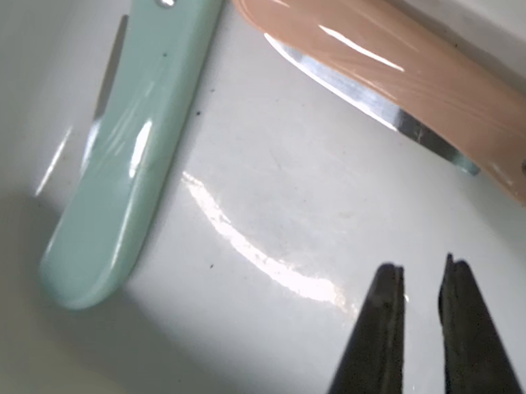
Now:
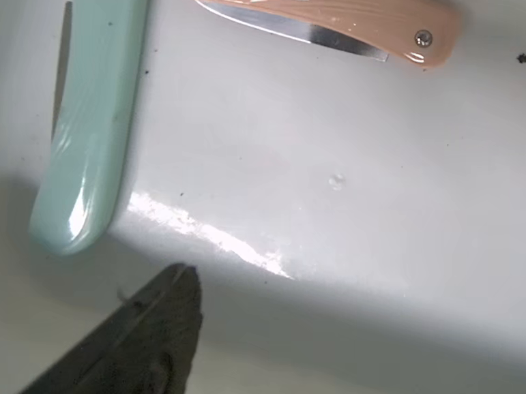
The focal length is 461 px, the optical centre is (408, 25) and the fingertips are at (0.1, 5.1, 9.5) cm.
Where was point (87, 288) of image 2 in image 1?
[91, 348]
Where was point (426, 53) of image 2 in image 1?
out of view
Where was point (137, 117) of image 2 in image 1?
[178, 165]
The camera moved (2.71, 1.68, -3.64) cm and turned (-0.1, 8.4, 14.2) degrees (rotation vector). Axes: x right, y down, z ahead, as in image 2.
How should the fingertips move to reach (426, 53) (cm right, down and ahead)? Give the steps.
In image 1: out of view, so can't triangulate
Estimated depth ≈ 15.5 cm
Right of the camera = (x - centre x) × depth / focal length = (426 - 408) × 15.5 / 461 = 0.6 cm
Down from the camera = (y - centre y) × depth / focal length = (53 - 25) × 15.5 / 461 = 0.9 cm
From the fingertips = (right, down, depth) - fingertips = (0.6, 0.9, 15.5) - (0.1, 5.1, 9.5) = (0.5, -4.2, 6.0) cm
Between the fingers? no
